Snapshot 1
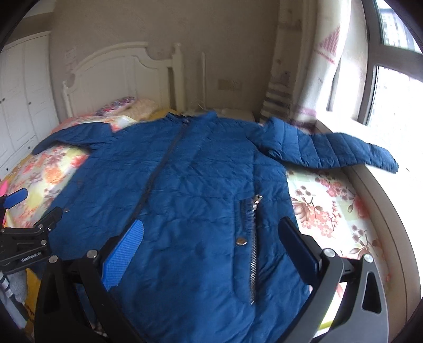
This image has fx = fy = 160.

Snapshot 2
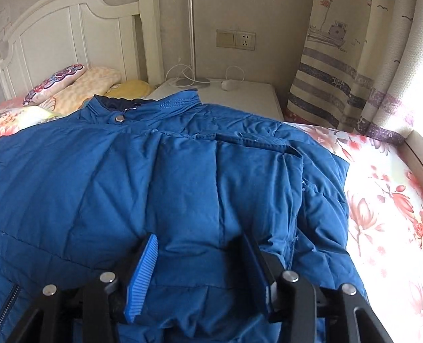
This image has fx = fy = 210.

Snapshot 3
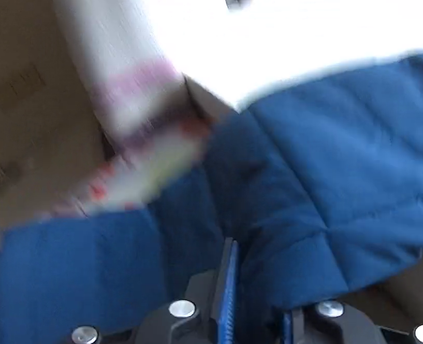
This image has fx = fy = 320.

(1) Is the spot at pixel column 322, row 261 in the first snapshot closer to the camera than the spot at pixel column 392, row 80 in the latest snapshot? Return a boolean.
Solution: true
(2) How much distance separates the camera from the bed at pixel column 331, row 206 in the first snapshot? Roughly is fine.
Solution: about 28 cm
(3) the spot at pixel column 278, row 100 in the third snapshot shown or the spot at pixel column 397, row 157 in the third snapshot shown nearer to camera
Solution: the spot at pixel column 397, row 157 in the third snapshot shown
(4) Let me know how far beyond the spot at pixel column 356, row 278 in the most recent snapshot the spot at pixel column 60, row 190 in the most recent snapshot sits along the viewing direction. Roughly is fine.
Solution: about 59 cm
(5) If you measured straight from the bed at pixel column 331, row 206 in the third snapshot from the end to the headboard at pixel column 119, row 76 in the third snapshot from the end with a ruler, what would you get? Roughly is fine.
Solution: about 162 cm
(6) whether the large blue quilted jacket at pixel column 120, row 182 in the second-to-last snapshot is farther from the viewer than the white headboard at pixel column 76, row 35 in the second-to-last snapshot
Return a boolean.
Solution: false
